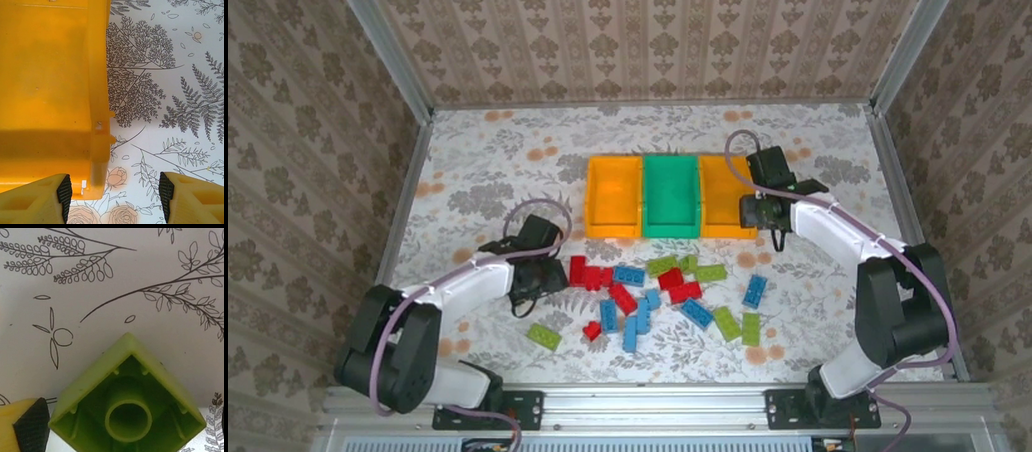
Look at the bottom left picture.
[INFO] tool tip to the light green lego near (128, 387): 0.016 metres
